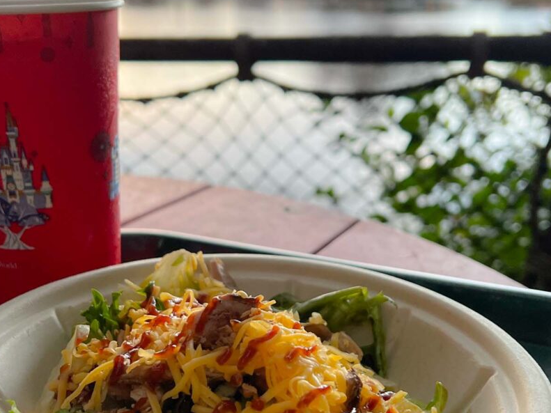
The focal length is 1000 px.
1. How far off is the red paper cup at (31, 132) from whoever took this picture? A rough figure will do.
44 cm
